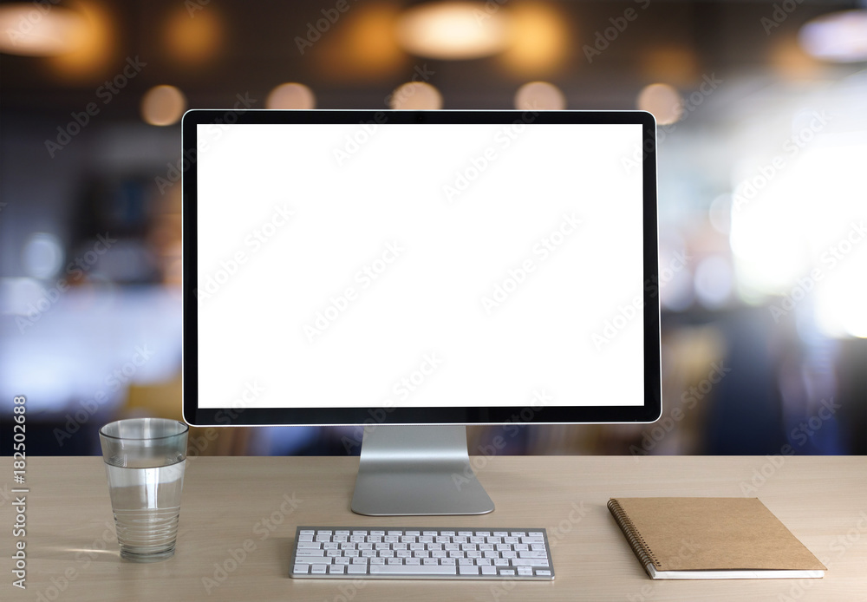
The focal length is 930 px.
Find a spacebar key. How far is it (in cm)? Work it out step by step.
Location: (413, 570)
Opposite edges: (370, 569), (456, 571)
Apparent span = √((456 - 370)² + (571 - 569)²) = 86 px
Physical span ≈ 8.9 cm
Distance from the camera = focal length · physical span / apparent span = 930 · 8.9 / 86 = 96.2 cm
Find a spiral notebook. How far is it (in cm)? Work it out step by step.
Location: (712, 539)
Opposite edges: (615, 519), (824, 567)
Apparent span = √((824 - 615)² + (567 - 519)²) = 214 px
Physical span ≈ 23.9 cm
Distance from the camera = focal length · physical span / apparent span = 930 · 23.9 / 214 = 103.9 cm
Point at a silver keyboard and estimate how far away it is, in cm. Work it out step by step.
Location: (422, 552)
Opposite edges: (292, 550), (550, 555)
Apparent span = √((550 - 292)² + (555 - 550)²) = 258 px
Physical span ≈ 27.3 cm
Distance from the camera = focal length · physical span / apparent span = 930 · 27.3 / 258 = 98.4 cm
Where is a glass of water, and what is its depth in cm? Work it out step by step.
Location: (145, 482)
Opposite edges: (143, 418), (148, 560)
Apparent span = √((148 - 143)² + (560 - 418)²) = 142 px
Physical span ≈ 15.5 cm
Distance from the camera = focal length · physical span / apparent span = 930 · 15.5 / 142 = 101.5 cm
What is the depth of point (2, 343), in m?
1.44
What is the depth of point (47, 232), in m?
1.43
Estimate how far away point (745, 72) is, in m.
1.45
